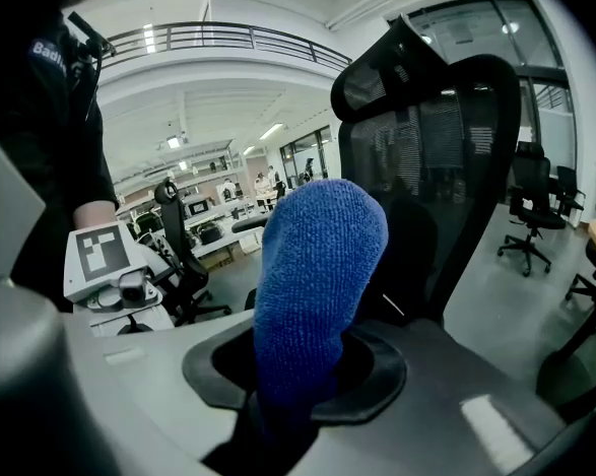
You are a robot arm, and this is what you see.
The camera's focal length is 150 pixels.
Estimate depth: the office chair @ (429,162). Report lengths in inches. 8.1 in.
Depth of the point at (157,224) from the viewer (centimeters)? 141.5 cm.
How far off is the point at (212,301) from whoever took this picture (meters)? 1.268 m.
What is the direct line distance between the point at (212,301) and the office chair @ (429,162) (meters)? 1.646 m.
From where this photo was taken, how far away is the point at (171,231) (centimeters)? 91.0 cm.
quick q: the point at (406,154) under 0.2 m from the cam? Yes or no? No.
